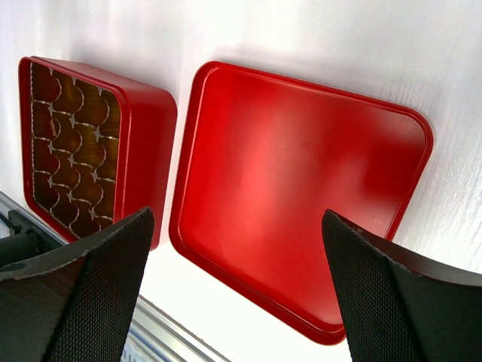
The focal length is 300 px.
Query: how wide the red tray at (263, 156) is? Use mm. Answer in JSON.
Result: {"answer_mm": 188}
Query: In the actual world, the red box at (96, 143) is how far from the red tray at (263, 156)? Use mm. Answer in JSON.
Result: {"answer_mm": 171}
